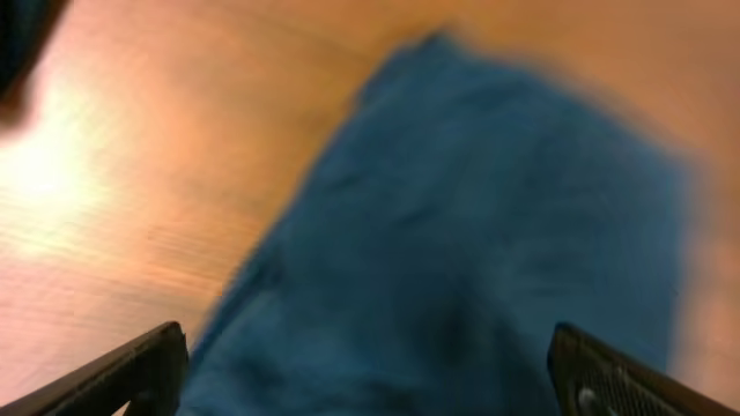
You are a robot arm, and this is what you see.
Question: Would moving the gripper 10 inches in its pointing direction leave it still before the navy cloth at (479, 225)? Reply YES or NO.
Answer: NO

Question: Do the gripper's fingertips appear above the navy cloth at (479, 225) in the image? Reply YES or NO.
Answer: NO.

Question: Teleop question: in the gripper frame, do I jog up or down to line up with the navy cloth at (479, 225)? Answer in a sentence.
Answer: In the tool frame, the vertical direction toward the navy cloth at (479, 225) is down.

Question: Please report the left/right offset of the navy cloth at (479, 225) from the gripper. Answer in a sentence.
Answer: The horizontal offset in the image from the tool tip to the navy cloth at (479, 225) is 0.068 metres right.

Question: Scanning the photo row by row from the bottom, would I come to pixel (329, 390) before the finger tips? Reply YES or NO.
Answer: YES.

